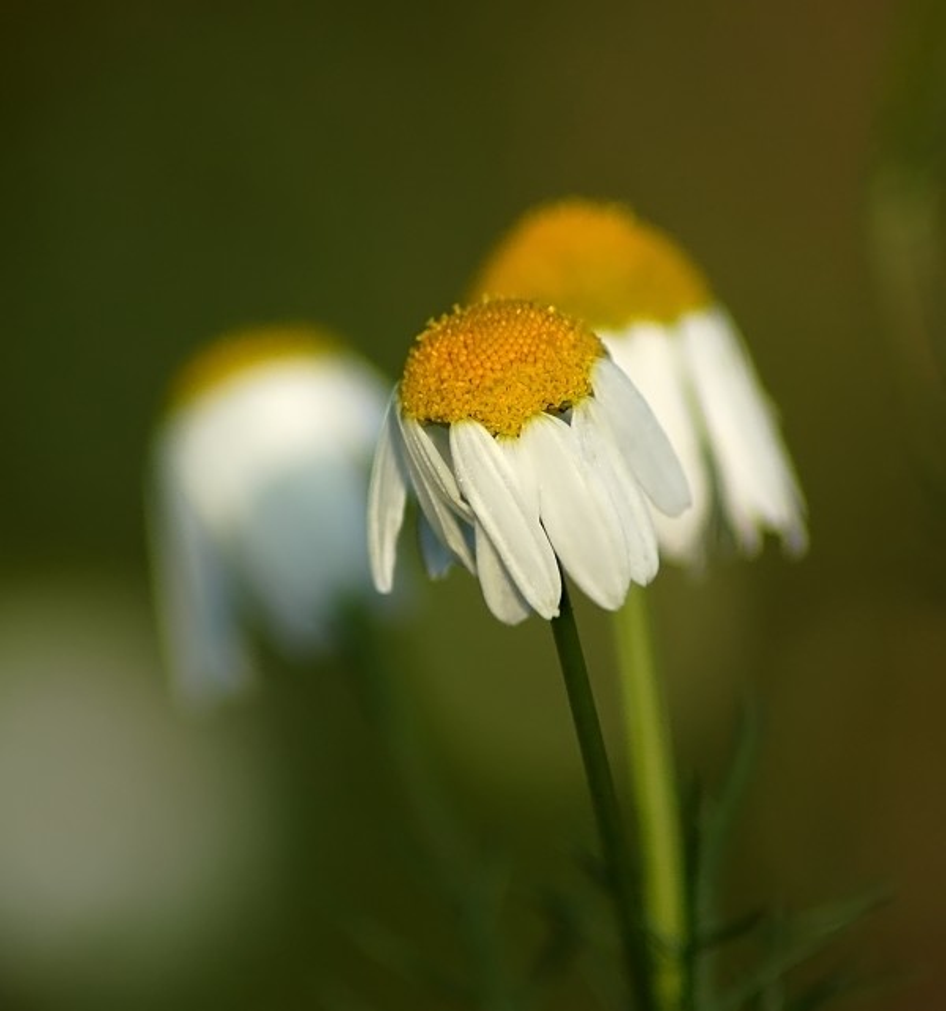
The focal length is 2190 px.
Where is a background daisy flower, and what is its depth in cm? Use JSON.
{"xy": [259, 500], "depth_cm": 10.7}
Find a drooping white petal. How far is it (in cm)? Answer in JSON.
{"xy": [193, 593], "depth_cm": 10.6}
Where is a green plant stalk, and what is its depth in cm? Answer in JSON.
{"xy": [653, 805], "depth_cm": 8.0}
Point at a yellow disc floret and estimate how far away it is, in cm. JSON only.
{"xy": [595, 265], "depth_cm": 8.4}
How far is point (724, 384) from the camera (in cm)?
8.6
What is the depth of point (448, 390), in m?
0.071
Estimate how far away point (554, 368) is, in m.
0.072
